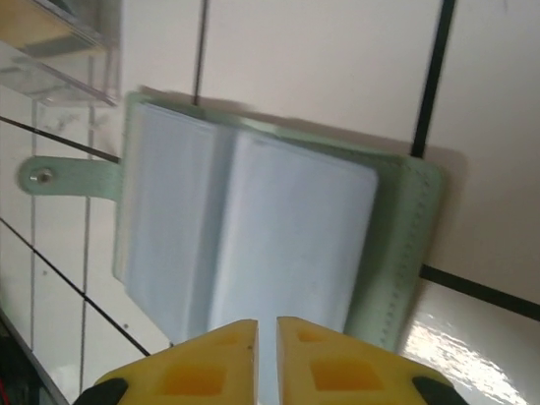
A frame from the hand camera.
From the camera, how far is the surface at (339, 341), in cm?
7.8

is the surface at (323, 318) nearer to camera compared to the surface at (469, 15)
Nope

How much distance separates the camera from the surface at (90, 21), in cm?
20.9

